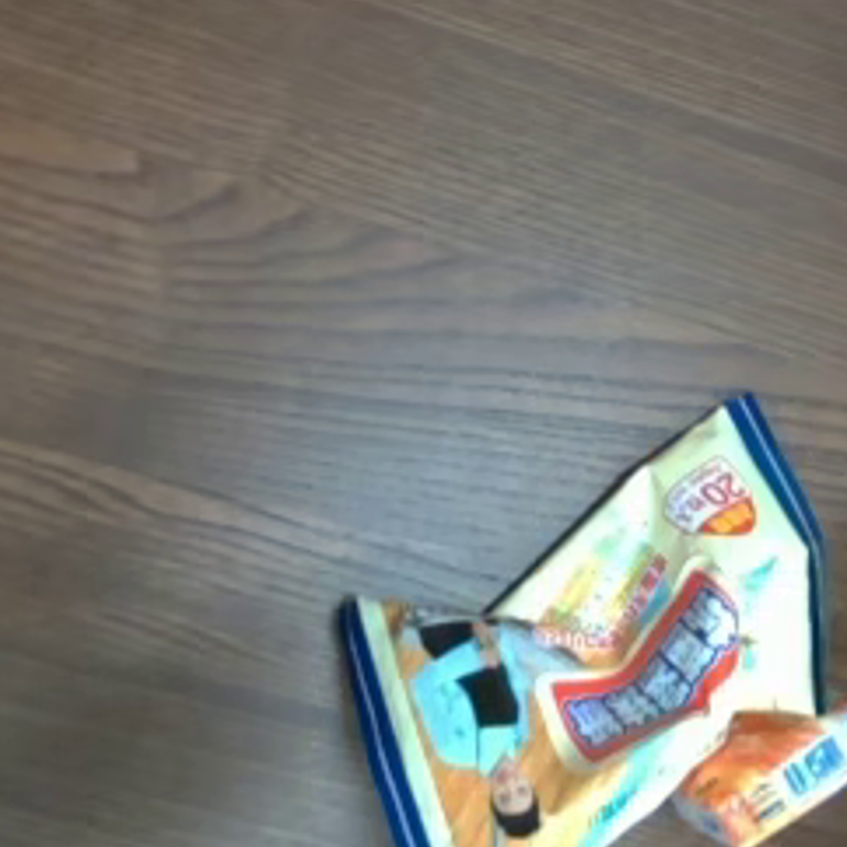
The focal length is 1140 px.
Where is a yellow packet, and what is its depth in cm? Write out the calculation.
Position in the image: (544, 705)
Edges: (386, 796), (824, 562)
Span in the image = sqrt((824 - 386)^2 + (796 - 562)^2) = 497 px
Real span ≈ 19.7 cm
Distance = focal length * real span / span in the image = 1140 * 19.7 / 497 = 45.2 cm
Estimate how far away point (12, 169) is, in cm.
44.0
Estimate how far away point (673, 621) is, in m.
0.431
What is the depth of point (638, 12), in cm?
48.7
